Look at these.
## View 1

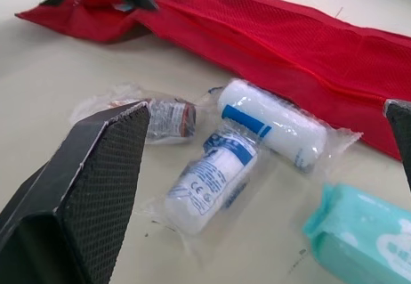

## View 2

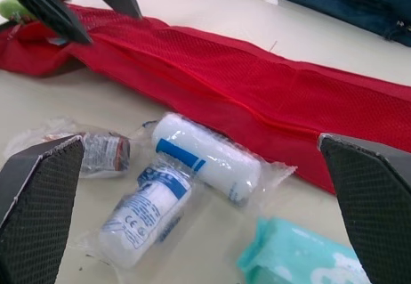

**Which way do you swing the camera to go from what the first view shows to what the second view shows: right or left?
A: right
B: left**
A: right

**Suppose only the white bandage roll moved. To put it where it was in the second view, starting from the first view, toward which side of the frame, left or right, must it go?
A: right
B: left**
B: left

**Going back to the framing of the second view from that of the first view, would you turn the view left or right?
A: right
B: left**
A: right

